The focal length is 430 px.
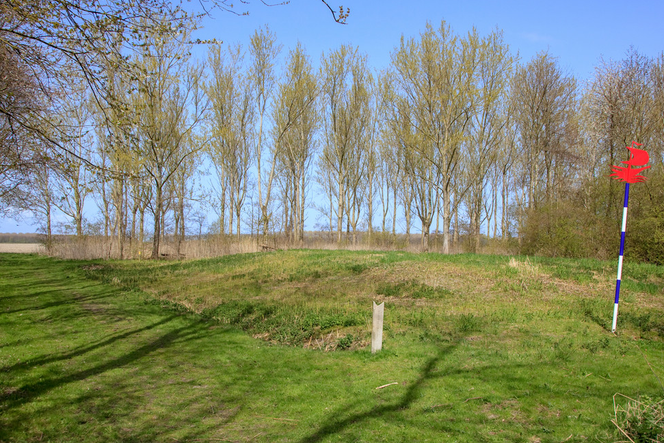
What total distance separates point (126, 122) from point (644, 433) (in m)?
6.96

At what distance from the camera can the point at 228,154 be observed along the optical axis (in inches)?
1356

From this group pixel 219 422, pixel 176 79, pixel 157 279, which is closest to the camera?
pixel 219 422

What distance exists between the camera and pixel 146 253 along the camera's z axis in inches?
1053

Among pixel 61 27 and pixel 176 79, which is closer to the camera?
pixel 61 27

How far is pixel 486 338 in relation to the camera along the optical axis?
8024 millimetres

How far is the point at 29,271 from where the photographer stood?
1847cm

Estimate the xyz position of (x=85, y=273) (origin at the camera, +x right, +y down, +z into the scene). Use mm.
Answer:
(-10495, 2196, 17998)

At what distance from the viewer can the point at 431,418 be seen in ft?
17.0

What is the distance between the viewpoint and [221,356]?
25.7ft

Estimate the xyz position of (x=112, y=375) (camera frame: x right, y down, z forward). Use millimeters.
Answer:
(-3292, 2308, 6326)

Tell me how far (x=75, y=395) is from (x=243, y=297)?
7.31 m

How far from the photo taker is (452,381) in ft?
20.3

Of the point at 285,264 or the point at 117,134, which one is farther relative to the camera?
the point at 285,264

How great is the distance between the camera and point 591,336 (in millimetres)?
7897

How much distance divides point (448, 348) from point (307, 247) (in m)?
21.6

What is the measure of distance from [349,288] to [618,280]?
266 inches

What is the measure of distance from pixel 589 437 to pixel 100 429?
17.1 ft

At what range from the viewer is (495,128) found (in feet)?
98.1

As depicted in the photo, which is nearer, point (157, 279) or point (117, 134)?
point (117, 134)

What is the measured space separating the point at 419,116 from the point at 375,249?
7687mm

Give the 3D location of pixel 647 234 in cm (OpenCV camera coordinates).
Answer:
(1108, 47, 1540)

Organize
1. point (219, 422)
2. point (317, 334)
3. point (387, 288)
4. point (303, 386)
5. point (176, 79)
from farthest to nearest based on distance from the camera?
point (176, 79) → point (387, 288) → point (317, 334) → point (303, 386) → point (219, 422)
